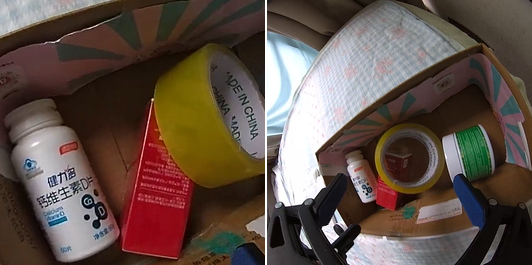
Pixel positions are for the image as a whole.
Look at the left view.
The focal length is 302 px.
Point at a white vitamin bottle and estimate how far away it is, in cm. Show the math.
Location: (57, 182)
Endpoints: (24, 106), (93, 255)
Span in the image = √((93 - 24)² + (255 - 106)²) = 164 px
Real span ≈ 10.7 cm
Distance = focal length × real span / span in the image = 302 × 10.7 / 164 = 19.7 cm
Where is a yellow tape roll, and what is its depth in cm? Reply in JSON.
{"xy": [199, 123], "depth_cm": 17.0}
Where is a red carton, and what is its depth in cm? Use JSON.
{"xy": [155, 197], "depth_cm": 19.6}
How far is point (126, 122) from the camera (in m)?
0.237
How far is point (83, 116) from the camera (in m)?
0.233
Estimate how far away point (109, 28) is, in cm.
15.9
